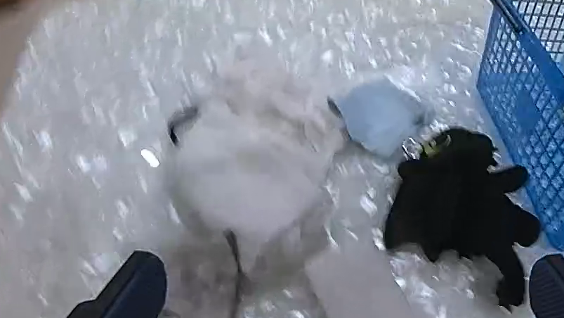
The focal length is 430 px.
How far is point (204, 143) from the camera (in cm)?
34.4
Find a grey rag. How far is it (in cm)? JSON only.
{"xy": [201, 308], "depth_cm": 29.0}
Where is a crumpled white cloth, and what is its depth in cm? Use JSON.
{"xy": [254, 164], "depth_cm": 33.9}
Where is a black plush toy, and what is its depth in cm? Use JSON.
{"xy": [454, 202], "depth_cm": 32.6}
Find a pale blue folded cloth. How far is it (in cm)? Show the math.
Position in the image: (384, 118)
Edge pixels: (348, 90), (409, 140)
Span in the image = sqrt((409 - 348)**2 + (140 - 90)**2) = 79 px
Actual span ~ 8.0 cm
Distance = focal length * actual span / span in the image = 430 * 8.0 / 79 = 43.5 cm
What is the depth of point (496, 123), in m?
0.42
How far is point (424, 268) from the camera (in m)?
0.33
